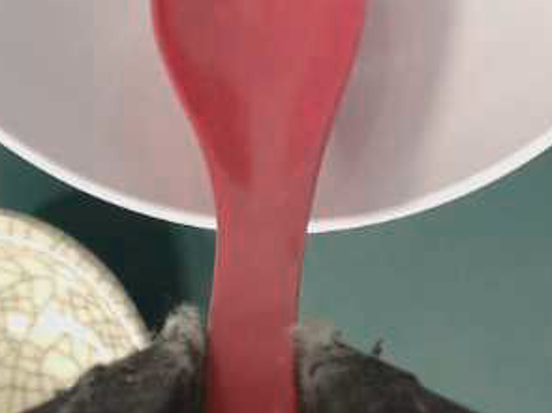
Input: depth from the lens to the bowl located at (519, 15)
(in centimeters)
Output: ~21.2 centimeters
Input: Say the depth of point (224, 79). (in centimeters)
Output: ~17.5 centimeters
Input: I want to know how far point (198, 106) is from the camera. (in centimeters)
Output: ~17.5 centimeters
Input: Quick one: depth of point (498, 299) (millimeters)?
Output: ~277 millimeters
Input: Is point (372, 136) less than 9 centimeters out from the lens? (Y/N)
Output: N
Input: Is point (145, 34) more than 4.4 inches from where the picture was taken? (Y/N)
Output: Y
